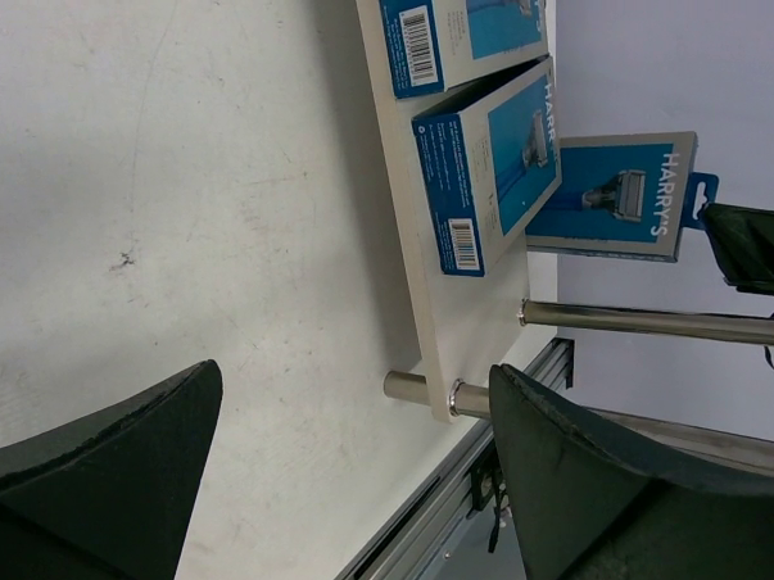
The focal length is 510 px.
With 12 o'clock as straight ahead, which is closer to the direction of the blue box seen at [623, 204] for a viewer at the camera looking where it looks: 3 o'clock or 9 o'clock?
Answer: 3 o'clock
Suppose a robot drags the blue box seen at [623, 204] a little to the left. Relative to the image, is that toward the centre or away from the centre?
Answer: toward the centre
